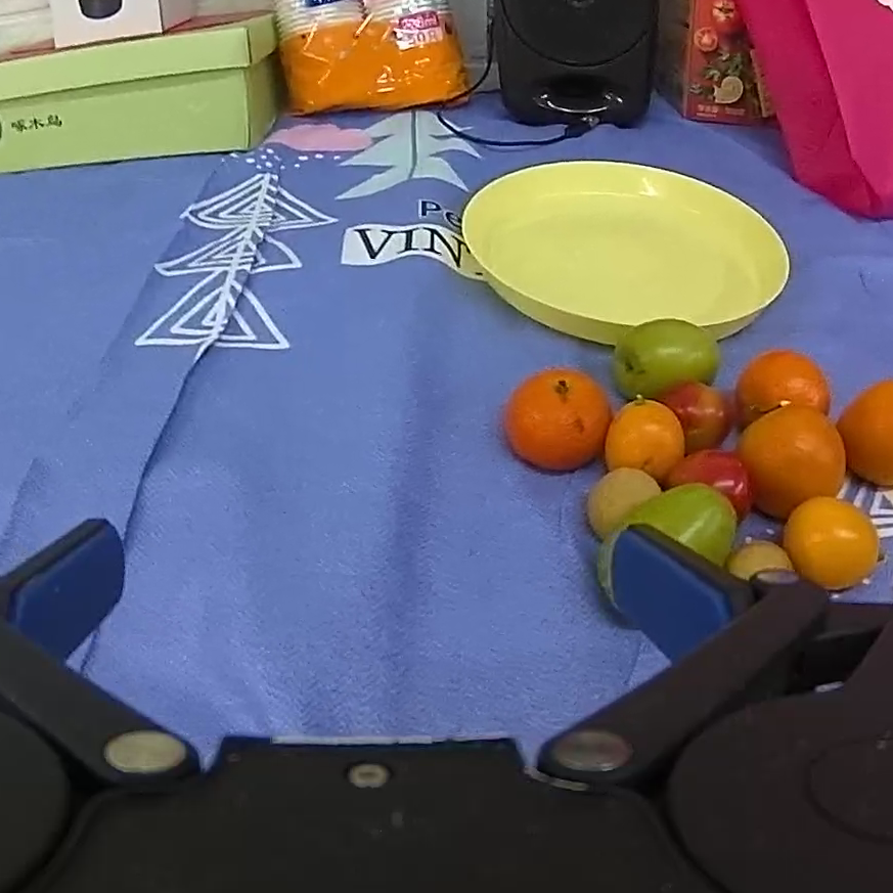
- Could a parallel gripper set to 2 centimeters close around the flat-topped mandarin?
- No
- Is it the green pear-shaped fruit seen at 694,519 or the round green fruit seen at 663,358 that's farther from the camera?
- The round green fruit
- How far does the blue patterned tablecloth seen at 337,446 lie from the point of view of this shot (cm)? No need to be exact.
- 29 centimeters
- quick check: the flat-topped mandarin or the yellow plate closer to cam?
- The flat-topped mandarin
